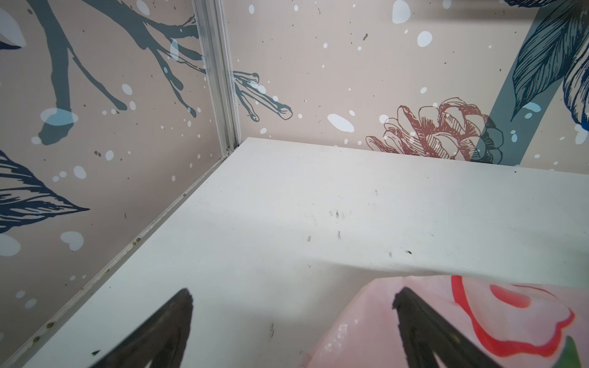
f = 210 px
Q1. Identify whichever of the surface at column 328, row 222 and the surface at column 267, row 67 lies farther from the camera.
A1. the surface at column 267, row 67

Q2. closest to cam between the surface at column 409, row 227 and the surface at column 350, row 292?
A2. the surface at column 350, row 292

Q3. Does the gap between the lens and the surface at column 529, row 70 exceed 260 mm?
A3. yep

Q4. what is distance between the surface at column 409, row 227 and the surface at column 117, row 259
A4. 418 mm

Q5. Checking: how far is the surface at column 117, row 259 from my camera right now?
A5. 298 mm

Q6. What's the z-distance of the surface at column 534, row 165 from the camera?
A6. 423 mm

